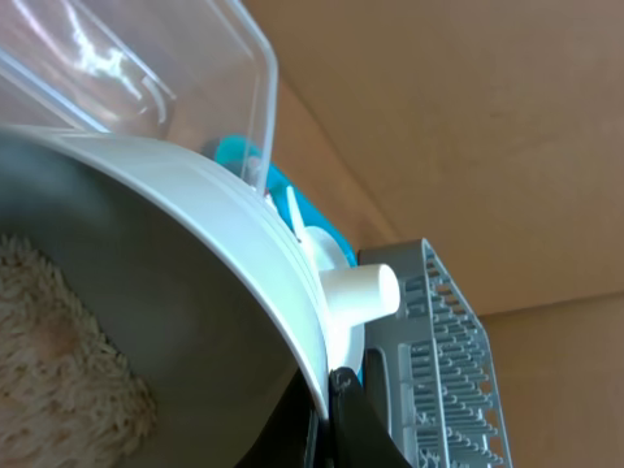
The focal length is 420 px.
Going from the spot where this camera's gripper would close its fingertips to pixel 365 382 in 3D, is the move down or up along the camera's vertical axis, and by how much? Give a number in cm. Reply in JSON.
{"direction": "down", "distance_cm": 16.7}

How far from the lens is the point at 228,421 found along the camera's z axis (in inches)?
4.51

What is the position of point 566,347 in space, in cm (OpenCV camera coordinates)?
(68.3, 30.6, 110.7)

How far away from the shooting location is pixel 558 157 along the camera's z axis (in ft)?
2.291

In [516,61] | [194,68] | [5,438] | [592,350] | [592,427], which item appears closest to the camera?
[5,438]

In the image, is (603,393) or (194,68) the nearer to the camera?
(194,68)

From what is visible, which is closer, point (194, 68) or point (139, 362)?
point (139, 362)

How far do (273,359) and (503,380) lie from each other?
1.228 m

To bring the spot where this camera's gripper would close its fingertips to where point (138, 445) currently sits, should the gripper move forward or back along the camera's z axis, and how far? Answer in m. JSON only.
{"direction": "forward", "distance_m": 0.024}

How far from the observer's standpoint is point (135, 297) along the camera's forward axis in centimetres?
11.5

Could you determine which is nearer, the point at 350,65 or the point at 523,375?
the point at 350,65

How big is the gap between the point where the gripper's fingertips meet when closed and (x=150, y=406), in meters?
0.057

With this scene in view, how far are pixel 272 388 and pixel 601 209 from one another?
35.66 inches

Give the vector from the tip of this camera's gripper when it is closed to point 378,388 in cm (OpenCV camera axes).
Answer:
(8.6, 16.9, 45.7)

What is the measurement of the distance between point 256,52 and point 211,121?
67 millimetres

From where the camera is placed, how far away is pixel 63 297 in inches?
4.55

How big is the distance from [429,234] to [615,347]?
24.55 inches

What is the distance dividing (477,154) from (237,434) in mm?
684

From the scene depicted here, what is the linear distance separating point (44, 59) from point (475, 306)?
1137 mm

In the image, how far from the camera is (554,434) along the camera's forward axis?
1.029m

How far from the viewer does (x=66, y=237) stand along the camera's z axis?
0.110 m

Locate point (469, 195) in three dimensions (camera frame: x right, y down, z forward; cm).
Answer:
(29.8, -7.2, 78.9)

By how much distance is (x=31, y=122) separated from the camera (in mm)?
174

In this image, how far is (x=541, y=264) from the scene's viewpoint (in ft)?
3.217

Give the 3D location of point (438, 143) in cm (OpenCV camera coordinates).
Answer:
(20.8, -14.8, 68.8)

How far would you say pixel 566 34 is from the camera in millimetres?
522

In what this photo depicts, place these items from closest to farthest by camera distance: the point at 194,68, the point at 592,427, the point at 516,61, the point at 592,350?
1. the point at 194,68
2. the point at 516,61
3. the point at 592,427
4. the point at 592,350
